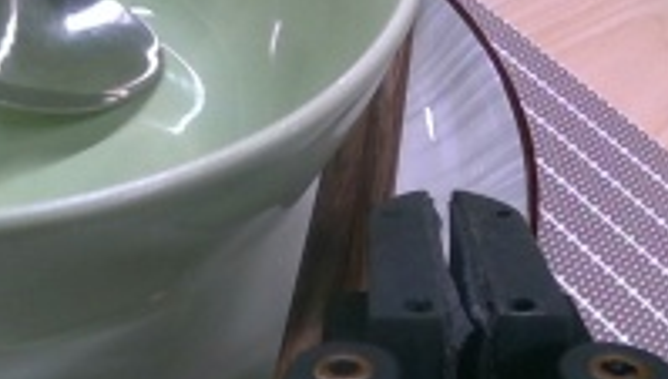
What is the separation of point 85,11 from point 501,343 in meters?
0.12

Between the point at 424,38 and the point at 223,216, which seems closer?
the point at 223,216

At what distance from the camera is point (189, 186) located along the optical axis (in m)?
0.07

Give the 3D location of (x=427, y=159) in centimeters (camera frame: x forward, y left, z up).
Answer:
(16.1, -2.1, 0.7)

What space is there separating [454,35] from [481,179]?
0.04 metres

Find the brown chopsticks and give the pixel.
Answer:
(370, 142)

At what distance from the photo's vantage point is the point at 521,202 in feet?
0.42

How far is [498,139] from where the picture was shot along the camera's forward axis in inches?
5.87

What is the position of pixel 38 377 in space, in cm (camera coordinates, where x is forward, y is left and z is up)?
(12.8, 5.1, -3.3)

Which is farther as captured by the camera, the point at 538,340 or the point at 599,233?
the point at 599,233

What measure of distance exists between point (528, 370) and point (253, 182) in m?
0.04

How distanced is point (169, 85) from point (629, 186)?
0.12 metres

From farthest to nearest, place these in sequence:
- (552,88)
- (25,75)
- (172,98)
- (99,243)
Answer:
(552,88) → (172,98) → (25,75) → (99,243)

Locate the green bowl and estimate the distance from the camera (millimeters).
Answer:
(45, 159), 150 millimeters

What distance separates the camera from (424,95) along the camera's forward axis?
0.557 ft

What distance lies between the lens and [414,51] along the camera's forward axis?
0.573 feet

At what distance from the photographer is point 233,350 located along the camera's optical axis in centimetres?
13.6

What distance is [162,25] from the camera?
0.549 feet

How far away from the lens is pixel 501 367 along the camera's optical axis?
78mm
